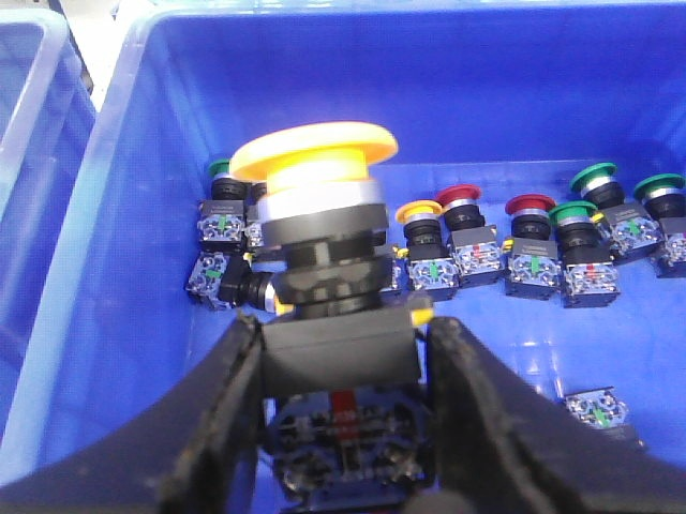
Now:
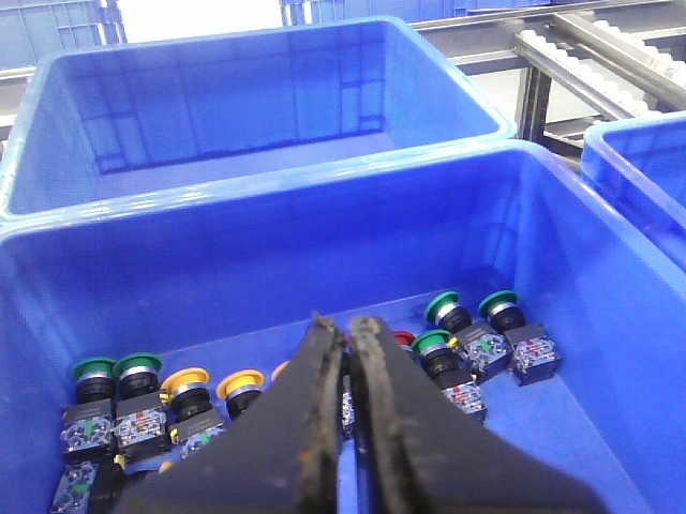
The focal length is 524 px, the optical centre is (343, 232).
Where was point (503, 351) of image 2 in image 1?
[653, 239]
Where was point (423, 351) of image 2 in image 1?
[561, 221]
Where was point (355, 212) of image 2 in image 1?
[529, 51]
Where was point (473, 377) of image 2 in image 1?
[611, 258]
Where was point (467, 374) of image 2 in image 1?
[606, 254]
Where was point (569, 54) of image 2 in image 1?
out of view
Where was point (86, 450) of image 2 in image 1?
[219, 242]
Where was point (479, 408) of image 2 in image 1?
[611, 290]
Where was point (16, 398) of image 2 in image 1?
[164, 183]
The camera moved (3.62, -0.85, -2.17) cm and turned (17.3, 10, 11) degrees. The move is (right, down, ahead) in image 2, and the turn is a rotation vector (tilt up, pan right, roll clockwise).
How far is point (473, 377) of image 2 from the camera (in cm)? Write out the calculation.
Same point in image 1: (611, 258)
Lens distortion: small
With the camera's turn undone = (611, 258) rotated by (-17.3, -10, -11) degrees = (528, 372)
Shift in x = 528 − 473 = 55 px
Pixels from centre = 528 − 343 = 185 px
Depth = (focal length × move right − pixels from centre × move ahead) / shift = (524 × 3.62 − 185 × (-2.17)) / 55 = (1896.88 − (-401.45)) / 55 = 2298.33 / 55 = 41.8 cm
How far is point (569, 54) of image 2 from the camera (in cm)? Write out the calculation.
Same point in image 1: out of view, so can't triangulate
Estimated depth ≈ 108.8 cm
